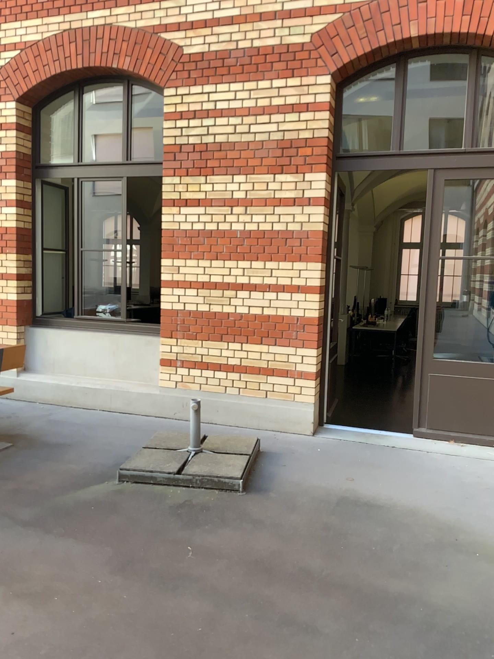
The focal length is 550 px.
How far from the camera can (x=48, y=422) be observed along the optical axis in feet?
15.9

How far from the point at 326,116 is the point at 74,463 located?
346 cm

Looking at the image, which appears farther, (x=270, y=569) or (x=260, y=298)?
(x=260, y=298)

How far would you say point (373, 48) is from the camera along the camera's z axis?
454cm

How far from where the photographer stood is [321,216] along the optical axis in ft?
15.6

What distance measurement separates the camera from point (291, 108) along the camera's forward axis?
186 inches

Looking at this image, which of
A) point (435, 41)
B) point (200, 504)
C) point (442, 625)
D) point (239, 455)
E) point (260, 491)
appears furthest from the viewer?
point (435, 41)

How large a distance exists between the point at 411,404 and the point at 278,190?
88.9 inches

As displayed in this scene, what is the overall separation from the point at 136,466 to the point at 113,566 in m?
1.20

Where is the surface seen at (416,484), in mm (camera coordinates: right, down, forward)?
(1173, 1087, 3803)

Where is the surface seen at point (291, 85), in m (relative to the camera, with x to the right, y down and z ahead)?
(0.37, -2.09, 4.72)

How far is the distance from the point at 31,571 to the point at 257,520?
1.24 metres

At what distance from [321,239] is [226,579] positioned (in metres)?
3.05

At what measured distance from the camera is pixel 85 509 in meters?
3.24

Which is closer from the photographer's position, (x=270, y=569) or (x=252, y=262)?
(x=270, y=569)

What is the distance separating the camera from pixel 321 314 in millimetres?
4852

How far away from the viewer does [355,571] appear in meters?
2.67

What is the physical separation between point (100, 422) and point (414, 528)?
2937mm

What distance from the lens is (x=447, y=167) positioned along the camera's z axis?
4648 mm

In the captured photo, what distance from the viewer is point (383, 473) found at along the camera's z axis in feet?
13.1

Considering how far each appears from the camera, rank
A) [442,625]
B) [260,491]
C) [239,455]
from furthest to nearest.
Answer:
[239,455], [260,491], [442,625]

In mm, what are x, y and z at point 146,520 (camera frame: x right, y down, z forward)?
(-582, 1103, 3137)
